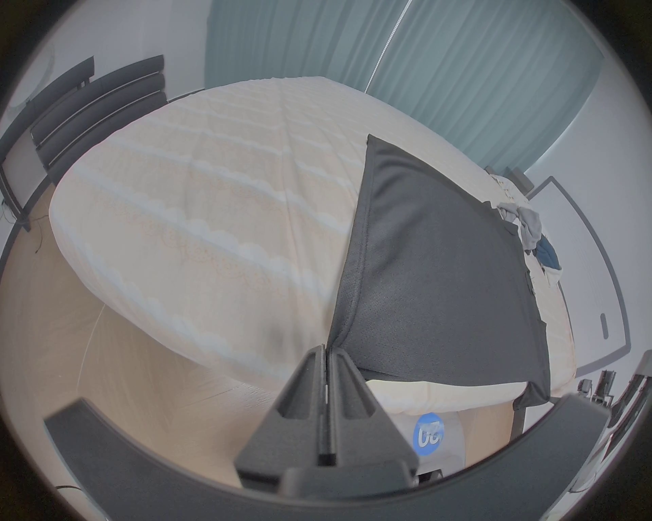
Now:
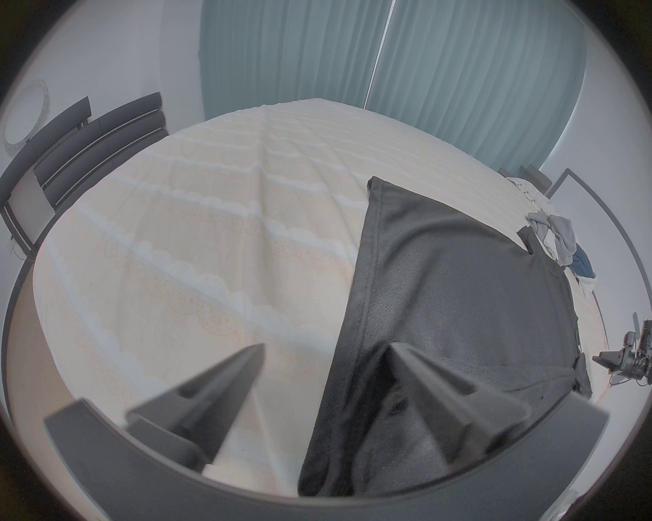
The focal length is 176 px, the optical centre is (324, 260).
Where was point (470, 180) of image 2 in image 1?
[448, 166]
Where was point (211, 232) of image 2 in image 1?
[256, 159]
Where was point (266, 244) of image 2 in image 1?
[296, 171]
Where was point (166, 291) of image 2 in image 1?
[228, 186]
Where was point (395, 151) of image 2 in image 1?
[386, 132]
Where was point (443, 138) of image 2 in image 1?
[436, 130]
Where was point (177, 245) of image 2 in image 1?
[231, 163]
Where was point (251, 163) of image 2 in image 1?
[276, 124]
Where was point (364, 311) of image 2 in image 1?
[356, 213]
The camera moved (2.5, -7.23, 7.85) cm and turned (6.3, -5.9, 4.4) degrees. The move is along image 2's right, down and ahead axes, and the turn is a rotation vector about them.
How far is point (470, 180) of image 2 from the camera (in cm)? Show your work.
Match in image 1: (448, 166)
Lens distortion: too large to triangulate
Depth by eye: about 40.2 cm
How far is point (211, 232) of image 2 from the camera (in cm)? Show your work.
Match in image 1: (256, 159)
Lens distortion: too large to triangulate
Depth by eye: about 13.4 cm
